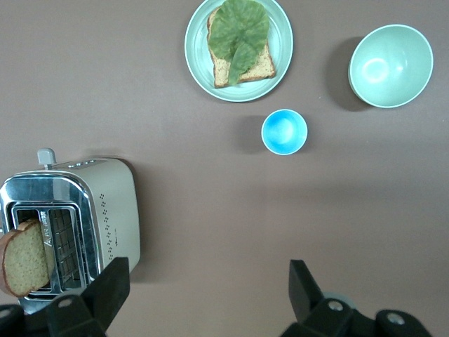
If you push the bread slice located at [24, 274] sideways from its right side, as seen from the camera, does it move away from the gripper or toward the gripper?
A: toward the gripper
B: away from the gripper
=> B
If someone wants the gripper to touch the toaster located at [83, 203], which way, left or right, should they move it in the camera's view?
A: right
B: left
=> B
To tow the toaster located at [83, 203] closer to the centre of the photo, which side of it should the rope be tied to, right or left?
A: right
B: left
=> A
